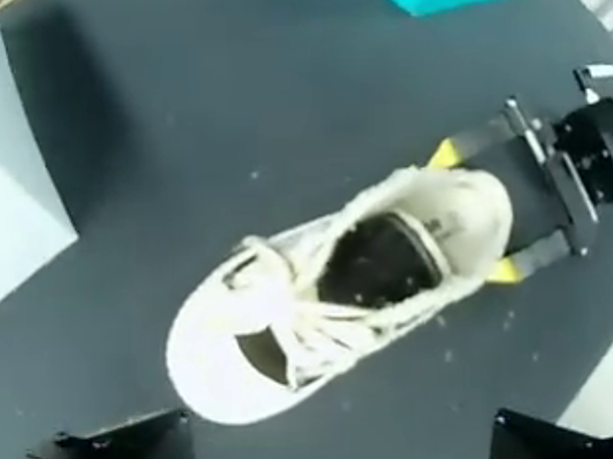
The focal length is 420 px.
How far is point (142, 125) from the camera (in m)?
0.285
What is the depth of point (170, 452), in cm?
9.1
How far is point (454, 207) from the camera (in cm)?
30.7
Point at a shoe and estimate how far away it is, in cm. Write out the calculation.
Location: (310, 300)
Endpoints: (302, 228), (378, 349)
Size in the image = sqrt((378 - 302)**2 + (349 - 228)**2) = 143 px
Real size ~ 7.5 cm
Depth = focal length * real size / size in the image = 420 * 7.5 / 143 = 22.0 cm
